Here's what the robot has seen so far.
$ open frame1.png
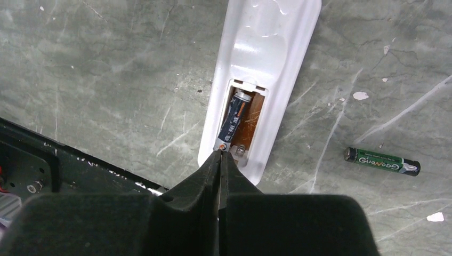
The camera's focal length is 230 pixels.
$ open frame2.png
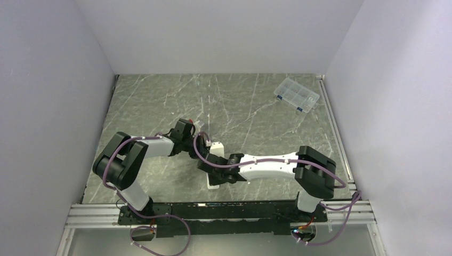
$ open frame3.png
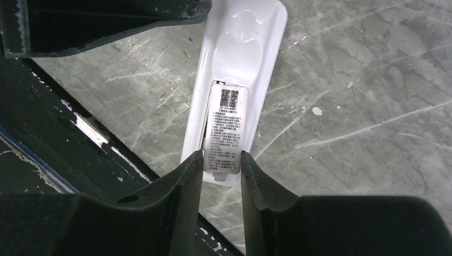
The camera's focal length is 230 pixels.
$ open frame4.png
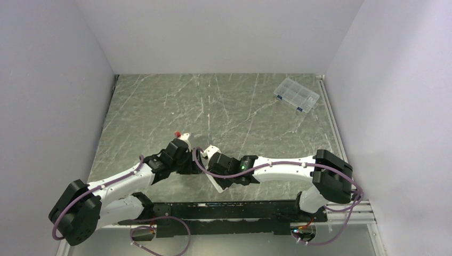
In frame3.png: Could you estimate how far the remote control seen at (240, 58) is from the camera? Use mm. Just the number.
145
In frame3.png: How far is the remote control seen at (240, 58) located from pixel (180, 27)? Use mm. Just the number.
50
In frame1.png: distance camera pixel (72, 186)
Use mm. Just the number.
241
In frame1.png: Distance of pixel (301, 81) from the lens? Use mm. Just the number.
148
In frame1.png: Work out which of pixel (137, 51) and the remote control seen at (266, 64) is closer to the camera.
remote control seen at (266, 64)
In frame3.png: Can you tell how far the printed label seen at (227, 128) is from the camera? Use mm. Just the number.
148
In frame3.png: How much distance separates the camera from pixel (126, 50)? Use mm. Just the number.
167
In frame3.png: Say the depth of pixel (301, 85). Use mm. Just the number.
166
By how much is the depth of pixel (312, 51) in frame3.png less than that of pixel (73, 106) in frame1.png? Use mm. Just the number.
43
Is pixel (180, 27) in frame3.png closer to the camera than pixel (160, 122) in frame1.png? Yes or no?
Yes
